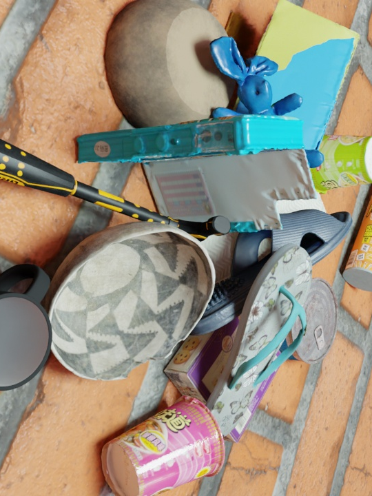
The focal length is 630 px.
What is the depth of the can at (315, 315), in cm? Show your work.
Edge pixels: (330, 286), (297, 360)
Actual span ~ 12.4 cm
Span in pixels = sqrt((330 - 297)**2 + (360 - 286)**2) = 81 px
Distance from the camera = focal length * actual span / span in pixels = 630 * 12.4 / 81 = 96.4 cm
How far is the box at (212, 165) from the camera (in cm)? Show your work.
Edge pixels: (77, 161), (303, 135)
Actual span ~ 23.0 cm
Span in pixels = sqrt((303 - 77)**2 + (161 - 135)**2) = 227 px
Distance from the camera = focal length * actual span / span in pixels = 630 * 23.0 / 227 = 63.8 cm
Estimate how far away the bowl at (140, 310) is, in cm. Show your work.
Edge pixels: (44, 300), (209, 300)
Actual span ~ 16.7 cm
Span in pixels = 209 - 44 = 165 px
Distance from the camera = focal length * actual span / span in pixels = 630 * 16.7 / 165 = 63.8 cm
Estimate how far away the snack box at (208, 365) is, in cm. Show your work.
Edge pixels: (183, 342), (253, 414)
Actual span ~ 13.2 cm
Span in pixels = sqrt((253 - 183)**2 + (414 - 342)**2) = 100 px
Distance from the camera = focal length * actual span / span in pixels = 630 * 13.2 / 100 = 83.2 cm
